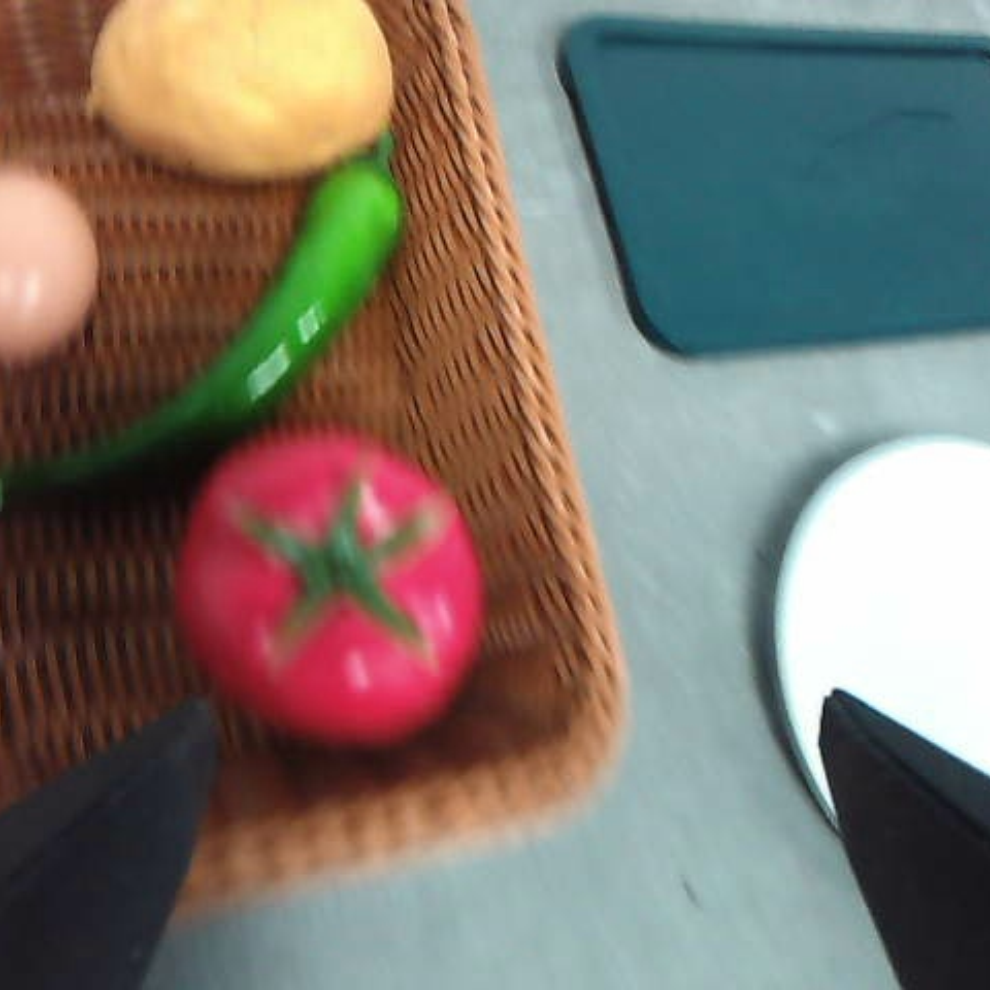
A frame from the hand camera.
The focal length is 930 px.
> After mirroring the image top-to-bottom, which would appear higher, the tomato @ column 328, row 576 or the long green pepper @ column 351, row 227?
The tomato.
> Should an alarm that triggers when the long green pepper @ column 351, row 227 is right of the gripper in the camera view stay silent?
Yes.
